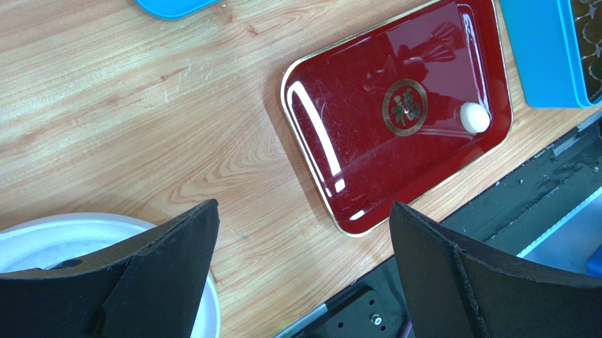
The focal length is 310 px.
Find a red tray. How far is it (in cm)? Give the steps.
Location: (353, 176)
Endpoints: (375, 27), (443, 181)
Size in pixels = √((443 − 375)² + (181 − 27)²) = 168 px
Physical size ≈ 17.0 cm
Distance from the camera = focal length × physical size ÷ size in pixels = 310 × 17.0 ÷ 168 = 31.4 cm
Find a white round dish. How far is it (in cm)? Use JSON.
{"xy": [43, 239], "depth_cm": 19.7}
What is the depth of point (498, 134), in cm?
34.0
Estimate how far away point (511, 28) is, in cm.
32.9
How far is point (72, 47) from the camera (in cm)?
19.7
